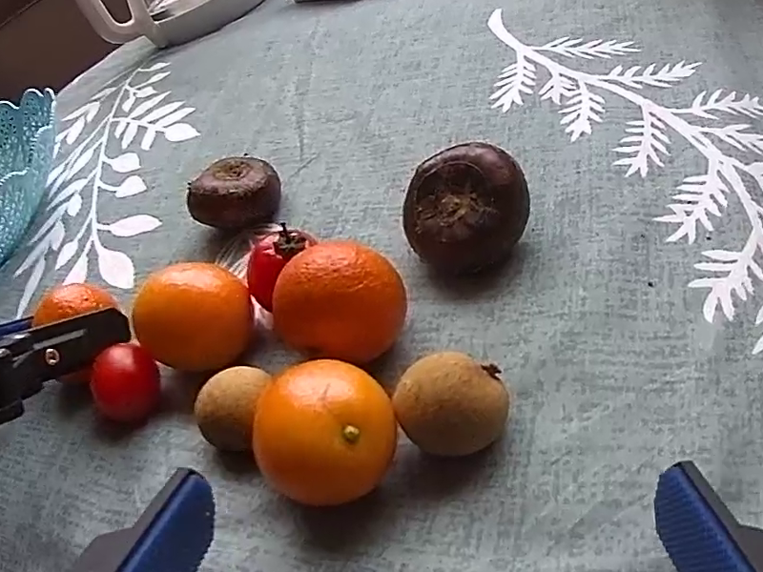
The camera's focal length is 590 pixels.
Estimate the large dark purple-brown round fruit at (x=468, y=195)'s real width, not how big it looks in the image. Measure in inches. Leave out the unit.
1.6
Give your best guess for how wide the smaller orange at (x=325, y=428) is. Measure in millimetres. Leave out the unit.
35
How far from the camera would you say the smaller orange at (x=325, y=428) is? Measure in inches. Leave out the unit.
5.1
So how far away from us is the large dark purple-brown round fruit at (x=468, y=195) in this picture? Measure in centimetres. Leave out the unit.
18.3
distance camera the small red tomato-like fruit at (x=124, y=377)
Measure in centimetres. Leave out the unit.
17.9
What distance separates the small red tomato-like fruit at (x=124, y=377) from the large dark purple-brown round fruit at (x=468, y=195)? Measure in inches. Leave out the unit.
5.1
